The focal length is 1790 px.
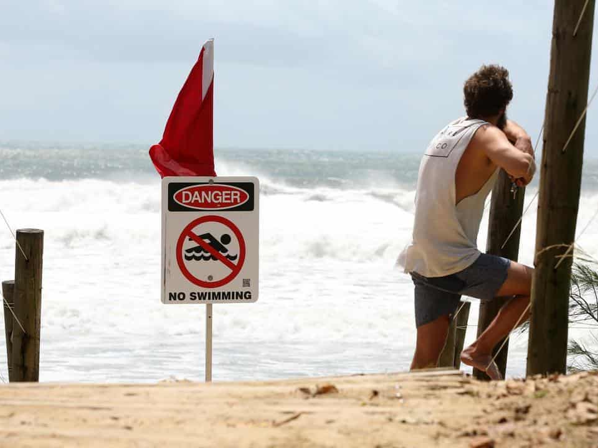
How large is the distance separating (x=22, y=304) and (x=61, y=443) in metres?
6.26

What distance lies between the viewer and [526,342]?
18741 mm

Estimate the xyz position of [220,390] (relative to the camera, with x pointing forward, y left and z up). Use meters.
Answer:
(6.85, 0.30, -0.64)

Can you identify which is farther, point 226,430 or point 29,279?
point 29,279

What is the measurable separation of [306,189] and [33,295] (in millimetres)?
54078

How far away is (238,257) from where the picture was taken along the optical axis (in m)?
10.5

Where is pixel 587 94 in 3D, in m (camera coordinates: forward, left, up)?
(7.48, -1.20, 0.54)

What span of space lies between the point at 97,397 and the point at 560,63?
2.42 meters

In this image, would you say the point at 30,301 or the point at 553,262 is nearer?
the point at 553,262

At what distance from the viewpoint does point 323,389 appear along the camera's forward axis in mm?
6722

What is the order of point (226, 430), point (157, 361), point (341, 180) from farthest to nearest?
1. point (341, 180)
2. point (157, 361)
3. point (226, 430)

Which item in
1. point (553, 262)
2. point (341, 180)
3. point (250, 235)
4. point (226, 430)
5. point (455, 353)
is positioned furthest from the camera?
point (341, 180)

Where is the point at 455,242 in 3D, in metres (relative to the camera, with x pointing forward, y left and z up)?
(8.43, -0.74, -0.09)

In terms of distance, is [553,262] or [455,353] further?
[455,353]

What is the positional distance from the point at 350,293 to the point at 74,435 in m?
23.3

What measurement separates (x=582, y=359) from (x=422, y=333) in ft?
13.0

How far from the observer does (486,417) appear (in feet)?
19.8

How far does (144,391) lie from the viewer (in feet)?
22.3

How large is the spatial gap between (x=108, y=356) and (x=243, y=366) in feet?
5.07

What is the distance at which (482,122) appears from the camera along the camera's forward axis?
834 cm

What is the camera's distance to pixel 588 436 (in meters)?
5.53

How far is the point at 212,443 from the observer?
5.63 metres

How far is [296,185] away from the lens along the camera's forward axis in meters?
70.9
